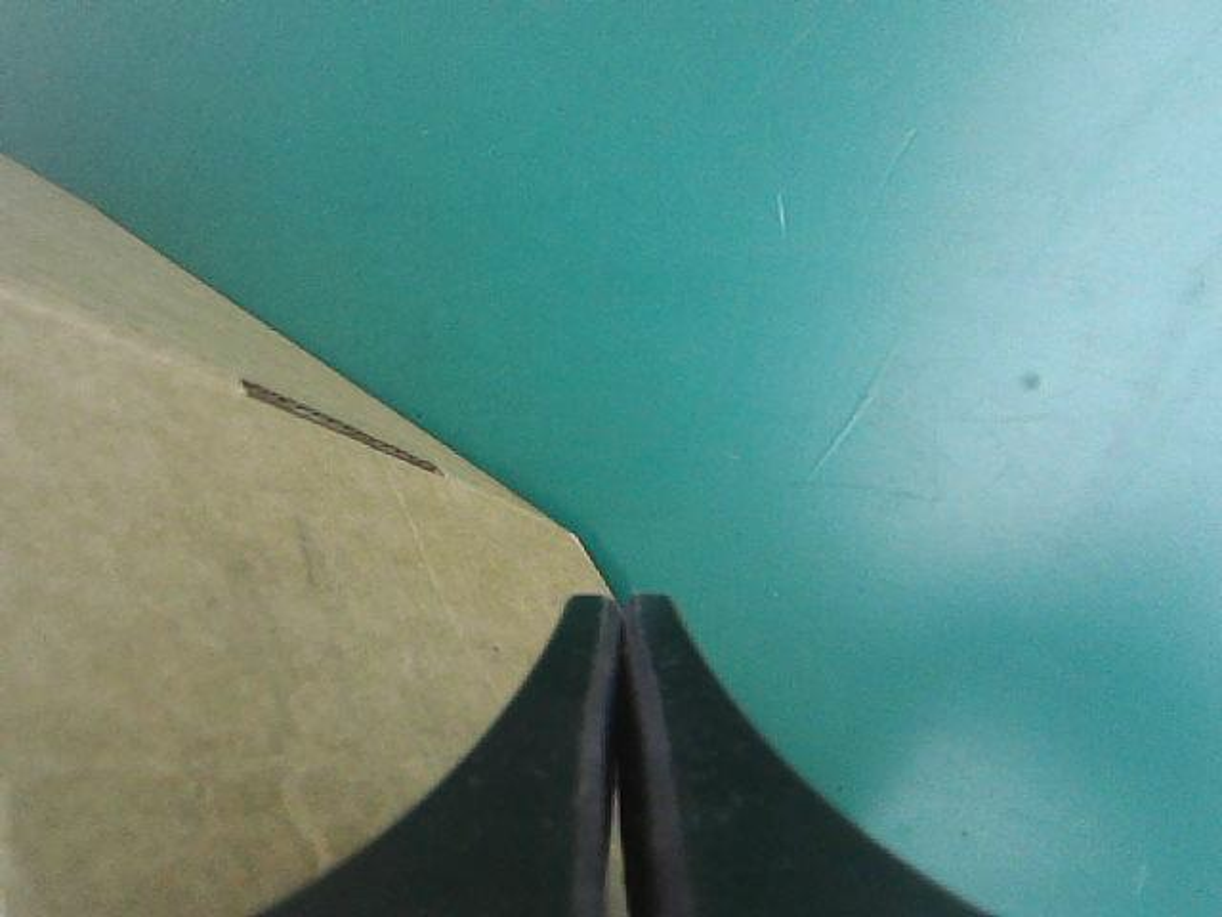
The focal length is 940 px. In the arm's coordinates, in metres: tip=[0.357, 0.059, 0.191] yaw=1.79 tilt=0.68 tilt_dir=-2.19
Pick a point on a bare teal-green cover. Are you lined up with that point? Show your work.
Bare teal-green cover: at (915, 287)
Going straight down, the gripper lands at: (850, 607)
Gap right in the picture ≈ 0.017 m
Gap up in the picture ≈ 0.076 m
Picture right, in the arm's axes = (cos(yaw), sin(yaw)) = (cos(1.79), sin(1.79)) = (-0.217, 0.976)
Picture up, in the arm's axes = (-sin(yaw), cos(yaw)) = (-0.976, -0.217)
Move = gap right * picture right + gap up * picture up = 0.017 * (-0.217, 0.976) + 0.076 * (-0.976, -0.217) = (-0.078, 0.000) m
Target = tip + move = (0.357, 0.059) + (-0.078, 0.000) = (0.279, 0.059) m
Length of the move = sqrt((-0.078)^2 + 0.000^2) = 0.078 m
Lined up (within 0.02 m)? 0.078 >= 0.02, so no
